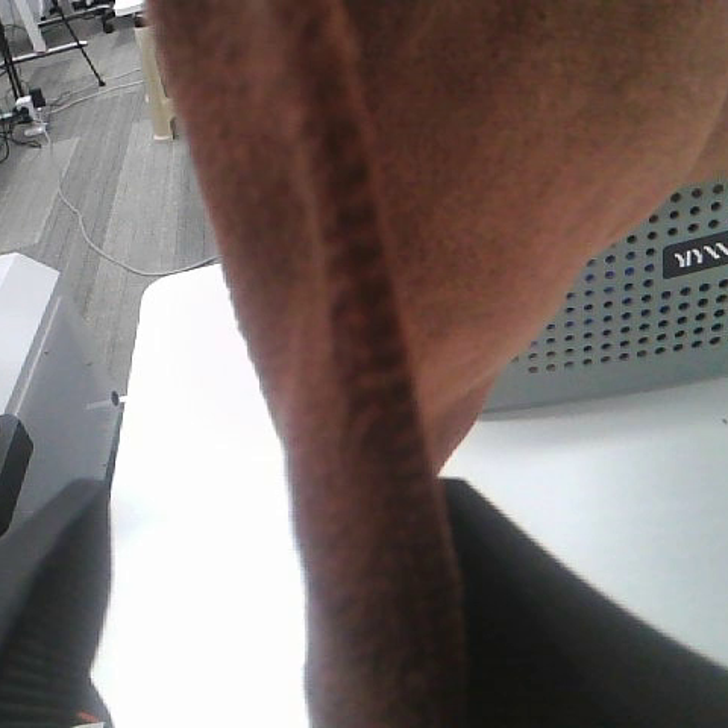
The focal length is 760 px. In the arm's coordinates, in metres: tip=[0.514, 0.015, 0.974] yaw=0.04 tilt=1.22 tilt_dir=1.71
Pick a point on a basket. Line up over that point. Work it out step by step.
Basket: at (628, 290)
Going straight down, the gripper lands: below the image
Error right in the image ≈ 0.162 m
Error up in the image ≈ 0.263 m
Image right, in the arm's axes = (cos(yaw), sin(yaw)) = (cos(0.04), sin(0.04)) = (0.999, 0.040)
Image up, in the arm's axes = (-sin(yaw), cos(yaw)) = (-0.040, 0.999)
Move = error right × image right + error up × image up = 0.162 × (0.999, 0.040) + 0.263 × (-0.040, 0.999) = (0.151, 0.269) m
Target = tip + move = (0.514, 0.015) + (0.151, 0.269) = (0.665, 0.284) m
Distance to move = √(0.151² + 0.269²) = 0.308 m
Lined up before moving (within 0.02 m)? 0.308 ≥ 0.02, so no
